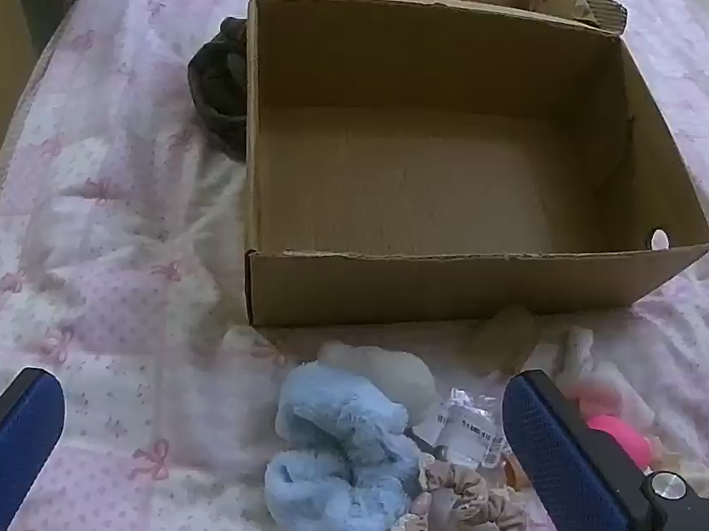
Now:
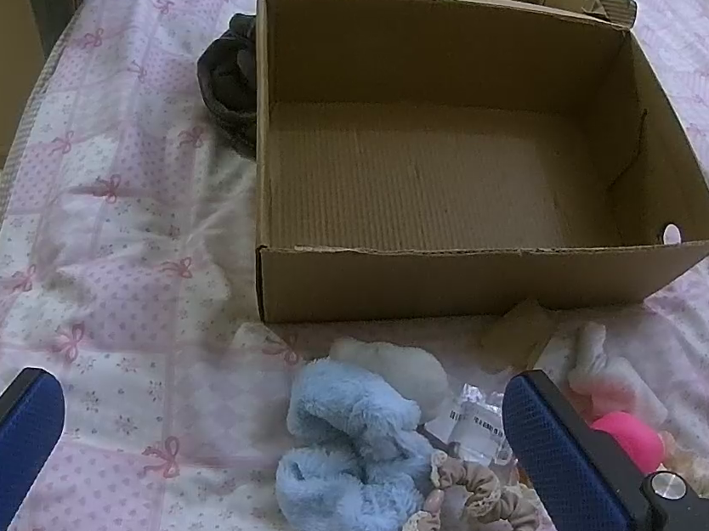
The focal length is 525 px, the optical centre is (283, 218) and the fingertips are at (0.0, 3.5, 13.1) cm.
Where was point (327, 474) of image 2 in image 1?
[315, 477]
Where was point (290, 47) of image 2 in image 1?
[280, 51]
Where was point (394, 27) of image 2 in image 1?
[379, 34]
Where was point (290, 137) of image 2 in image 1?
[279, 141]
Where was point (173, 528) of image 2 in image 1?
[163, 530]
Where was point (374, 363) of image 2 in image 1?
[362, 366]
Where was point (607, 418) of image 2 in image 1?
[596, 421]
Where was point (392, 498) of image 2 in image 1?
[380, 501]
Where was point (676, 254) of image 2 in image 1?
[664, 259]
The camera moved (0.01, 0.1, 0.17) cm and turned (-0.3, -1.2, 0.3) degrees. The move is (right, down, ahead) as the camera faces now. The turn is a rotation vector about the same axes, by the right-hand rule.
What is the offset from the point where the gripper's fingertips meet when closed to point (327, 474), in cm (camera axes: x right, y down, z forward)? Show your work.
Match in image 1: (315, 477)
Lens distortion: too large to triangulate
Estimated depth: about 21.4 cm
Right of the camera: about 2.0 cm
Down from the camera: about 11.5 cm
Offset = (right, down, depth) - fingertips = (2.0, 11.5, 21.4) - (0.0, 3.5, 13.1) = (2.0, 8.0, 8.3) cm
Between the fingers? no
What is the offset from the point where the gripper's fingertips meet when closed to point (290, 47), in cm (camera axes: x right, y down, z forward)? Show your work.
Match in image 1: (280, 51)
Lens distortion: small
Without the rotation = (280, 51) rotated by (0.3, 1.2, -0.3) degrees = (290, 48)
Shift in y = 48 - 47 = 1 px, too small to triangulate
Estimated depth: about 34.5 cm
Right of the camera: about 0.5 cm
Down from the camera: about -11.7 cm
Offset = (right, down, depth) - fingertips = (0.5, -11.7, 34.5) - (0.0, 3.5, 13.1) = (0.5, -15.2, 21.4) cm
Between the fingers? no
